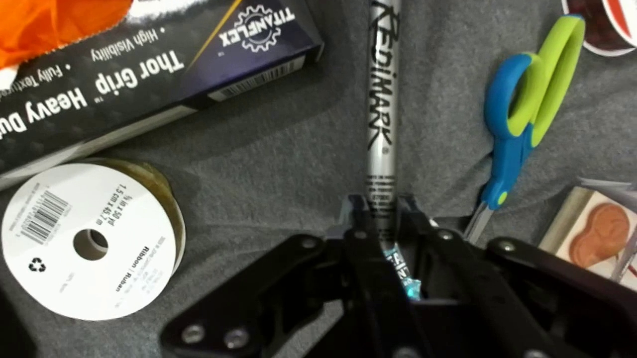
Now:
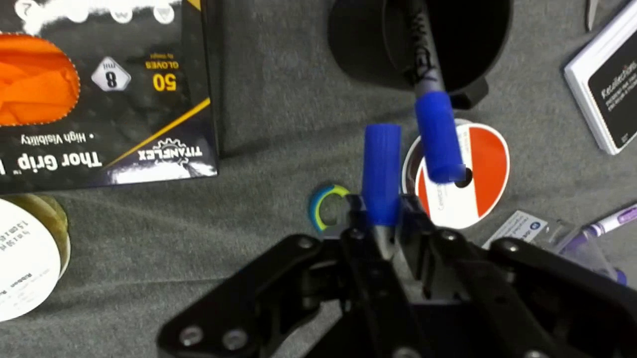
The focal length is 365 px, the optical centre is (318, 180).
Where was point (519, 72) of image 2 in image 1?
out of view
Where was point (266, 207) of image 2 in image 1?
hidden
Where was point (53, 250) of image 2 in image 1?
[163, 215]
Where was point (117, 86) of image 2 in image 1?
out of view
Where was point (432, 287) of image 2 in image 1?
on the gripper
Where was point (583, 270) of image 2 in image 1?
on the gripper
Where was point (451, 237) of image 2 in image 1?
on the gripper
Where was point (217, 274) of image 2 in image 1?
hidden
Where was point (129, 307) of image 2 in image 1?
hidden
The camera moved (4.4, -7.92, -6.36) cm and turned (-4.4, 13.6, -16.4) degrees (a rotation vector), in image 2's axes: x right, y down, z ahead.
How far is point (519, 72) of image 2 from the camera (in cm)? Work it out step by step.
Match in image 1: out of view, so can't triangulate
Depth by eye ≈ 35.5 cm
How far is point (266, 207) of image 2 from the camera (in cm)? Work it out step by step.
Match in image 1: hidden, so can't triangulate
Depth by eye ≈ 31.3 cm
